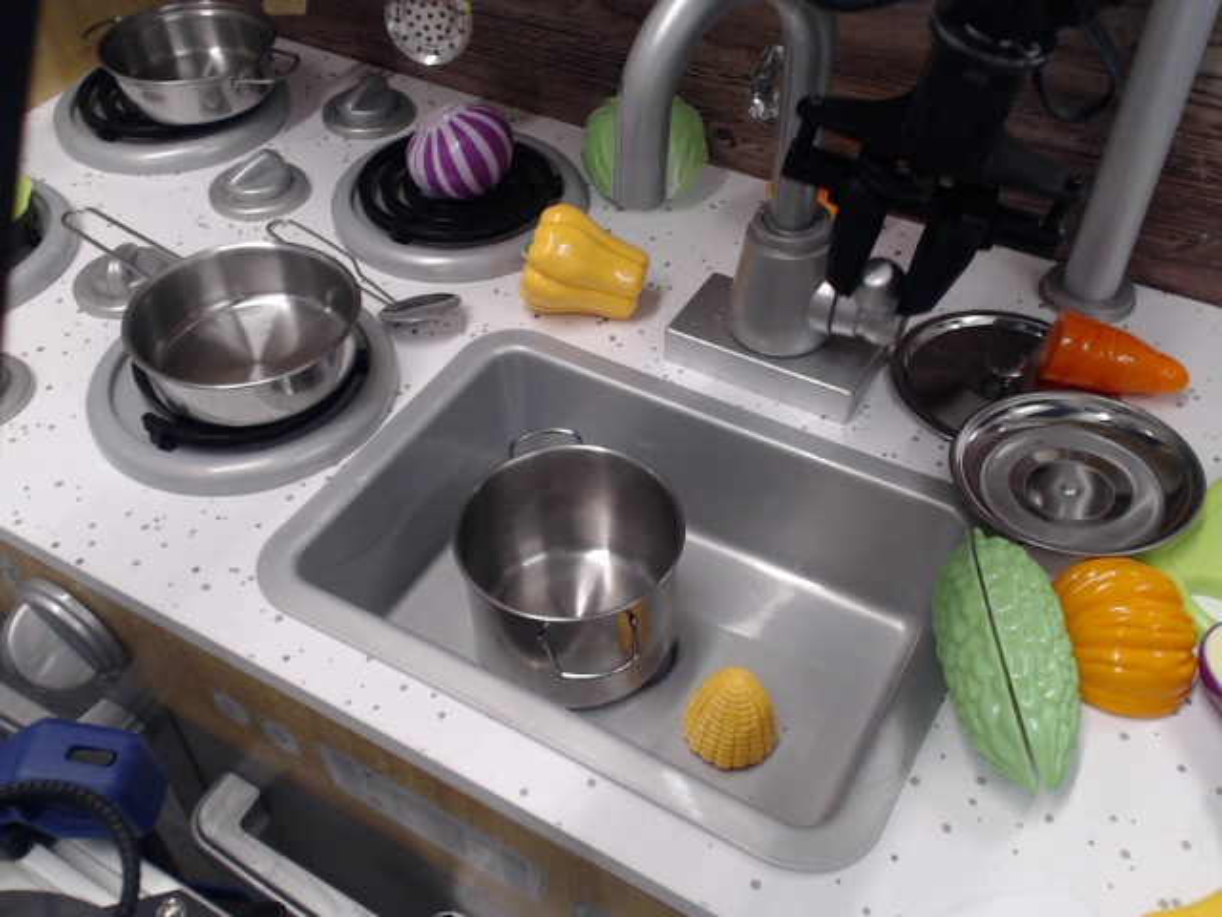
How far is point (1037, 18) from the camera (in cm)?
34.6
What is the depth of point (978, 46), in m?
0.354
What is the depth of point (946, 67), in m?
0.367
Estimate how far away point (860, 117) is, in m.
0.402
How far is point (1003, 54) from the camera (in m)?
0.353
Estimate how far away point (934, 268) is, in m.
0.418
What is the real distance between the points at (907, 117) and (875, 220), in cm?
3.6
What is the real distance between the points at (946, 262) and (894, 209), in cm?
2.7
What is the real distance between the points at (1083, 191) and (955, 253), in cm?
4.5
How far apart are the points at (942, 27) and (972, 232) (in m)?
0.074
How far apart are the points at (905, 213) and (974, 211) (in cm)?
2.5
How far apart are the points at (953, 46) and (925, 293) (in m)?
0.098
